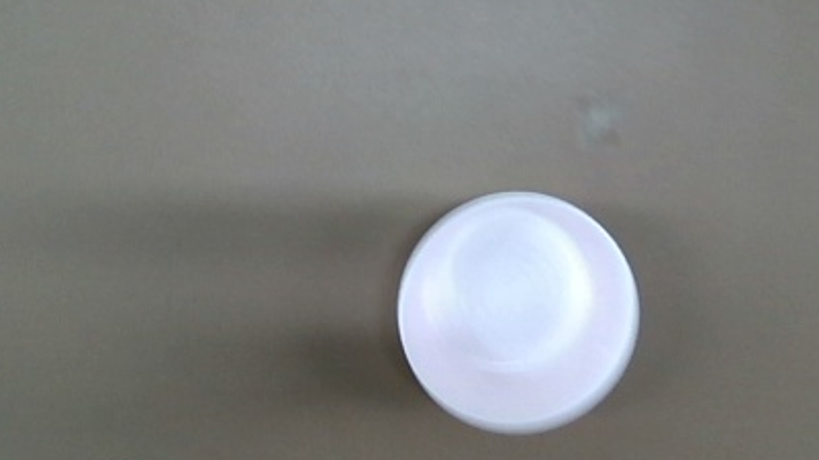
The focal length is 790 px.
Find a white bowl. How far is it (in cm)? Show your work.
Position in the image: (517, 299)
Edges: (399, 312), (638, 312)
Span in pixels = 638 - 399 = 239 px
Actual span ≈ 12.5 cm
Depth = focal length * actual span / span in pixels = 790 * 12.5 / 239 = 41.3 cm
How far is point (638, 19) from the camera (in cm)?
42.0
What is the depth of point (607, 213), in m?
0.43
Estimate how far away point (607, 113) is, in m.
0.42
